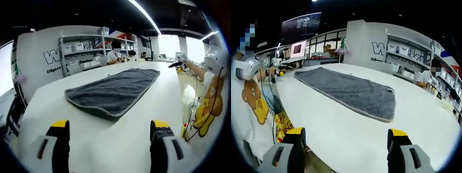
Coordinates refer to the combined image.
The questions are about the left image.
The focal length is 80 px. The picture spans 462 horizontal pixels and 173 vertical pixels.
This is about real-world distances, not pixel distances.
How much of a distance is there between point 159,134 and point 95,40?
3.65 m

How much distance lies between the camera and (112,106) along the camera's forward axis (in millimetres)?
227

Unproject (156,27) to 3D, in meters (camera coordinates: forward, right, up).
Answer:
(3.007, 2.497, 3.558)

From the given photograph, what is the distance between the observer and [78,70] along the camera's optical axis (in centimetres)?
157.1

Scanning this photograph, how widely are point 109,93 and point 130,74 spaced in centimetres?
32.3

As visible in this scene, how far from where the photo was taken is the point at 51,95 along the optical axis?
387 millimetres

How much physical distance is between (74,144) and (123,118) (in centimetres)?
14.6

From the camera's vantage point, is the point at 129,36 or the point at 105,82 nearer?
the point at 105,82

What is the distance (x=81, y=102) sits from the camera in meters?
0.27

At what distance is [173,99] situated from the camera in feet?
0.74

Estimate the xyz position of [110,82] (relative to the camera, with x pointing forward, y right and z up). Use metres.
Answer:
(0.421, -0.019, 0.023)

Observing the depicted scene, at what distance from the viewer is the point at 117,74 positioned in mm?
592

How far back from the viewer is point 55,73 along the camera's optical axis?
6.488 feet

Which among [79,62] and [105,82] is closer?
[105,82]

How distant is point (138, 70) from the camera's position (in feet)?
2.11

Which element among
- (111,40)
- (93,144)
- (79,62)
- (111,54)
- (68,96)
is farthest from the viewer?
(111,40)

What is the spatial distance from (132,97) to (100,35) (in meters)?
2.93
